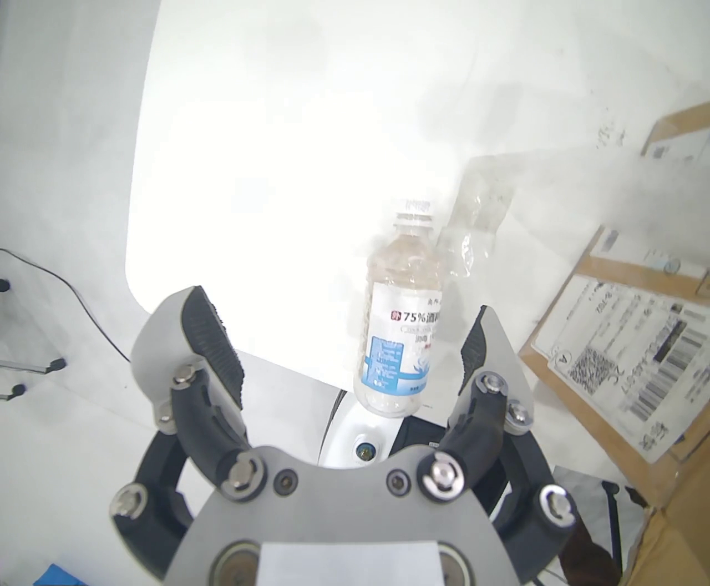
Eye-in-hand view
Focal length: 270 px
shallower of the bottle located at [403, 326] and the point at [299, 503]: the point at [299, 503]
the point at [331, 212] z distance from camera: 0.245 metres
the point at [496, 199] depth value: 0.224 metres
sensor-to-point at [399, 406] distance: 0.220 metres
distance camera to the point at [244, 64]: 0.217 metres
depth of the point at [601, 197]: 0.211 metres
